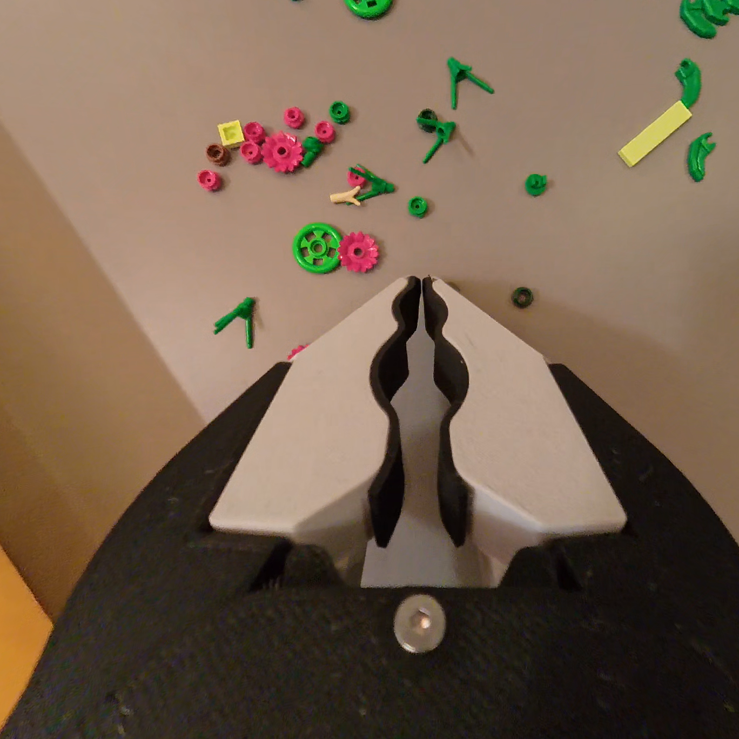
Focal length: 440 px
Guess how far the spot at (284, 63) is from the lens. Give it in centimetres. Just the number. 16.2
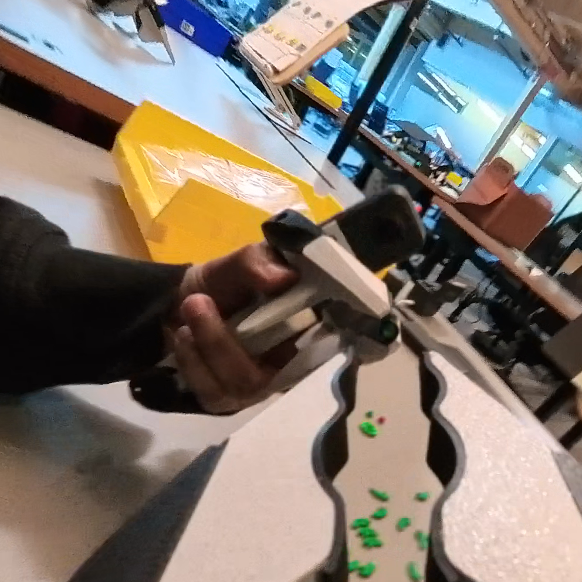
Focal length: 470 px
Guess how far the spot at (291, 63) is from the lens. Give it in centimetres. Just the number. 136.6
